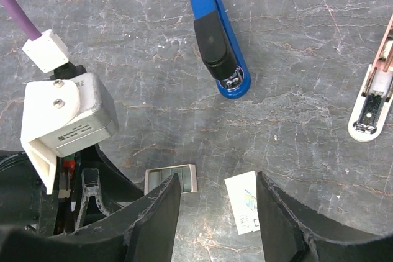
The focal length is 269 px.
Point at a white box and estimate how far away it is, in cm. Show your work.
Position in the image: (242, 201)
Endpoints: (239, 174), (253, 231)
Size in the image = √((253 - 239)² + (231 - 174)²) = 59 px
Real size ≈ 5.4 cm
Depth = focal length · real size / size in the image = 269 · 5.4 / 59 = 24.6 cm
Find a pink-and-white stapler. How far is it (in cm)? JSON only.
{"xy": [384, 74], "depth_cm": 22.6}
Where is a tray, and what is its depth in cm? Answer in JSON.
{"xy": [187, 179], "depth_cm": 29.4}
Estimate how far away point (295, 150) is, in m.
0.261
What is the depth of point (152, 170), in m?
0.308
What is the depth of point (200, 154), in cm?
29.5
